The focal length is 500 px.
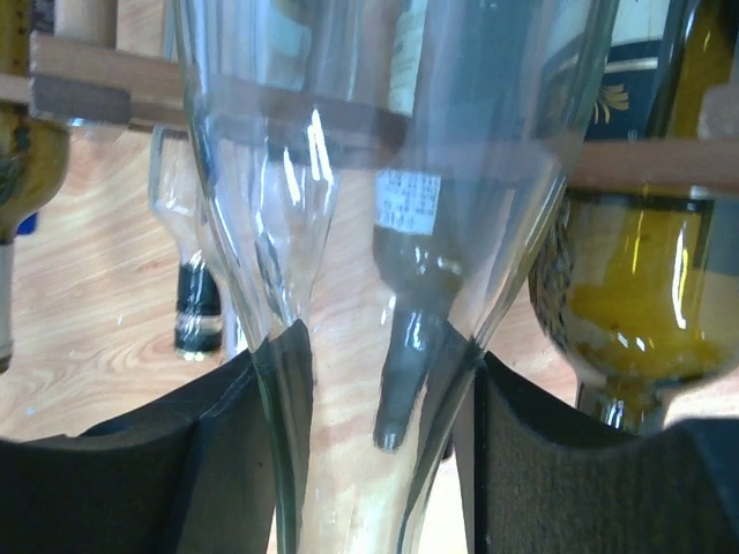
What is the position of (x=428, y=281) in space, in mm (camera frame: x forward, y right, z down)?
(107, 13, 1)

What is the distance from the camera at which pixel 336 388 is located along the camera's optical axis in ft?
0.356

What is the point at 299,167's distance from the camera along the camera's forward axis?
0.323 feet

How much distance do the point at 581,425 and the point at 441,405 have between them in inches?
1.72

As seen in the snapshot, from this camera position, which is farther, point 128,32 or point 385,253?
point 128,32

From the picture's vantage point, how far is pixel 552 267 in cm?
15.9

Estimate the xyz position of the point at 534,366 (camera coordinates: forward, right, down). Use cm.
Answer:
(32.4, 10.9, 5.9)

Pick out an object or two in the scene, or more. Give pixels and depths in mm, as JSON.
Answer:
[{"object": "wine bottle", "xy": [380, 231], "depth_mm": 102}]

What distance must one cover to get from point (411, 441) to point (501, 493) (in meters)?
0.041

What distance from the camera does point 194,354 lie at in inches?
12.00

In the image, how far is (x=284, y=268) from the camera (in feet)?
0.340

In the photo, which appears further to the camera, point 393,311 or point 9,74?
point 9,74

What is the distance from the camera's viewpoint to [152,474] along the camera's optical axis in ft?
0.199

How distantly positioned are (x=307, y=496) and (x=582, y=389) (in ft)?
0.336

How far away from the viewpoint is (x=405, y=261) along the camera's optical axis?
0.105 meters

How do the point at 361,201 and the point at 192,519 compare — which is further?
the point at 361,201

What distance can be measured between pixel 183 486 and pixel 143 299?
386mm

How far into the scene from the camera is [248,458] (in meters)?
0.099
